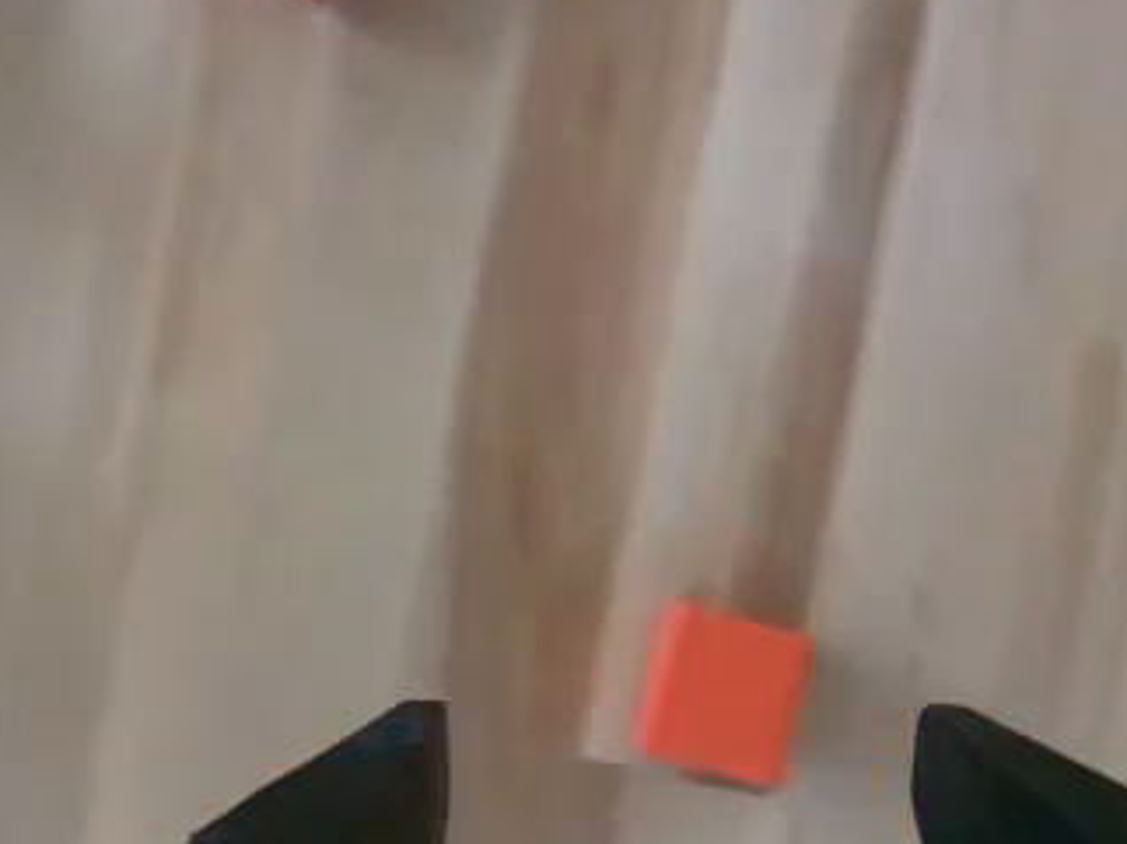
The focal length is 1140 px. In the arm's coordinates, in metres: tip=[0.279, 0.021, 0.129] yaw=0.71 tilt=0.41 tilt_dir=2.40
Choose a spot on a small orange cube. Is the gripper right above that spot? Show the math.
Small orange cube: pixel (726, 674)
Spot straight below the gripper: (682, 693)
Offset right in the image ≈ 0.008 m
Offset up in the image ≈ 0.003 m
Image right, in the arm's axes = (cos(yaw), sin(yaw)) = (cos(0.71), sin(0.71)) = (0.758, 0.652)
Image up, in the arm's axes = (-sin(yaw), cos(yaw)) = (-0.652, 0.758)
Move = offset right · image right + offset up · image up = 0.008 · (0.758, 0.652) + 0.003 · (-0.652, 0.758) = (0.004, 0.007) m
New position = tip + move = (0.279, 0.021) + (0.004, 0.007) = (0.283, 0.028) m
Length of the move = √(0.004² + 0.007²) = 0.008 m
Lined up (within 0.02 m)? 0.008 < 0.02, so yes
